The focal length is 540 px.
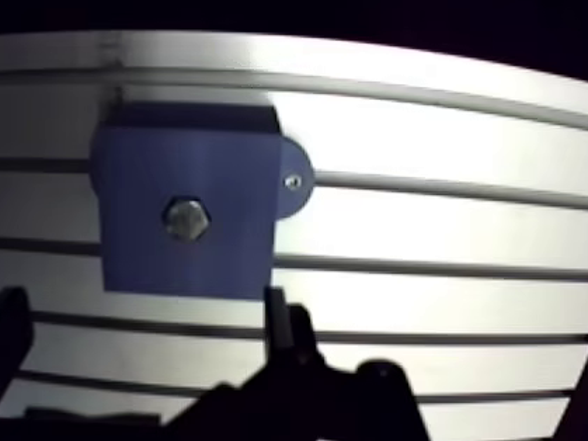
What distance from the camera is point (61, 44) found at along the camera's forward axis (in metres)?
0.251

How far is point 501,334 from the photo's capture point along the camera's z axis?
34.5 cm

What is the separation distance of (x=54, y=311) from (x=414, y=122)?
0.240m

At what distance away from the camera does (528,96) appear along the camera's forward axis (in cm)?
27.7

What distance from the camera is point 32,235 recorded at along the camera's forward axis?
0.287m

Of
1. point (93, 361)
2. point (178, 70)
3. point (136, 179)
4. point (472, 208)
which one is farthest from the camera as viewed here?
point (93, 361)

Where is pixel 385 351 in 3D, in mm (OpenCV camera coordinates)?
(59, 83, 333)

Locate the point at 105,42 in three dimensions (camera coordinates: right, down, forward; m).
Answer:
(-0.094, -0.092, 0.253)

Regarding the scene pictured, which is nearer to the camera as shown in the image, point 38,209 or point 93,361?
point 38,209

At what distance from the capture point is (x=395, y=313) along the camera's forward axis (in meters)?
0.323

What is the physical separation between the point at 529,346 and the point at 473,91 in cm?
18.2

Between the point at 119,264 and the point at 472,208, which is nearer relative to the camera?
the point at 119,264

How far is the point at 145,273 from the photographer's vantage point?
224mm

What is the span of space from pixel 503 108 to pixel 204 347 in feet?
0.748

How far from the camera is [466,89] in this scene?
274 mm

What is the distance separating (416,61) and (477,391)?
0.748ft

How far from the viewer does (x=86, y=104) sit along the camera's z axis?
0.865ft

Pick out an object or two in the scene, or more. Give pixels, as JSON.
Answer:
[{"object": "screw", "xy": [294, 181]}]
